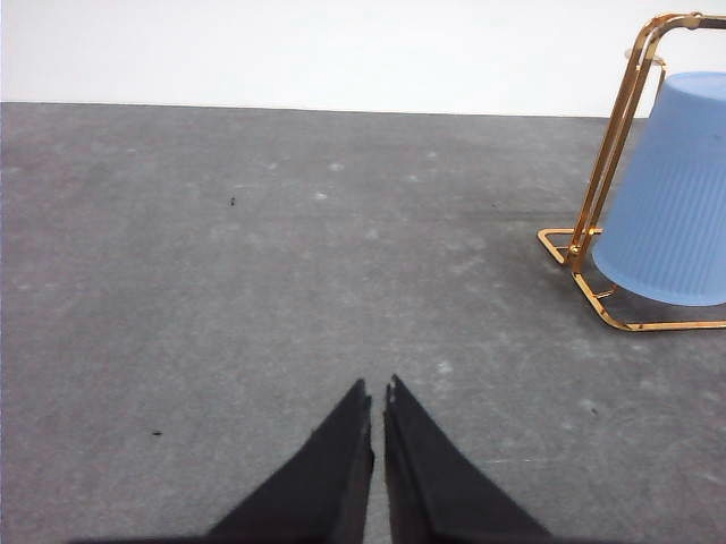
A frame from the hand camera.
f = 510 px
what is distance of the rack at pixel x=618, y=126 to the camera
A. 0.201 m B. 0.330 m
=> B. 0.330 m
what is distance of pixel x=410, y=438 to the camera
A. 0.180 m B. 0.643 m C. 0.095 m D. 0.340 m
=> C. 0.095 m
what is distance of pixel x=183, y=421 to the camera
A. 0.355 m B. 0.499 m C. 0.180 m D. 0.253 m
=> D. 0.253 m
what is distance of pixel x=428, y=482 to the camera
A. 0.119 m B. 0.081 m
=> B. 0.081 m
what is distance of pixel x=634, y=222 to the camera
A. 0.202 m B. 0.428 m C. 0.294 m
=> C. 0.294 m
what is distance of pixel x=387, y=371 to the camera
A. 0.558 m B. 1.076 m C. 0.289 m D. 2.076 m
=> C. 0.289 m
